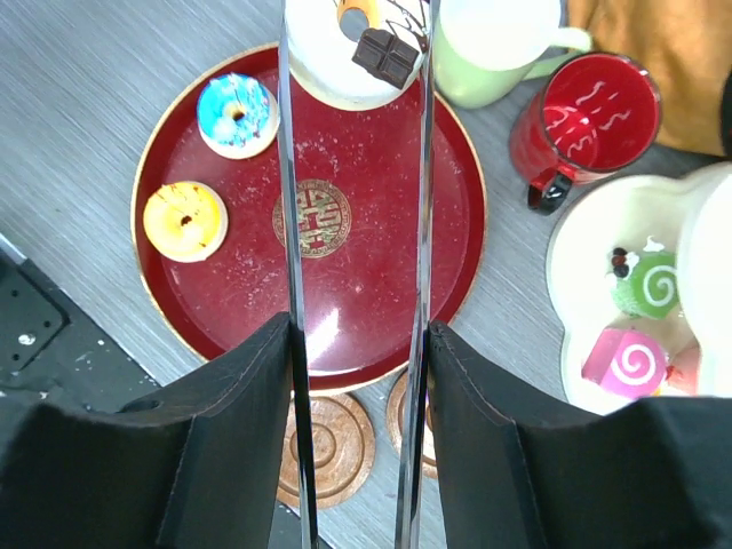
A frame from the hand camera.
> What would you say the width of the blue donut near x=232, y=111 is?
6.2 cm
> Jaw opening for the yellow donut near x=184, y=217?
6.8 cm
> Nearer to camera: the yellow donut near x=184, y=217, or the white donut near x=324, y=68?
the white donut
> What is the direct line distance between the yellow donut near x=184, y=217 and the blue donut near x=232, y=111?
9.8 cm
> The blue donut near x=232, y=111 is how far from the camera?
37.6 cm
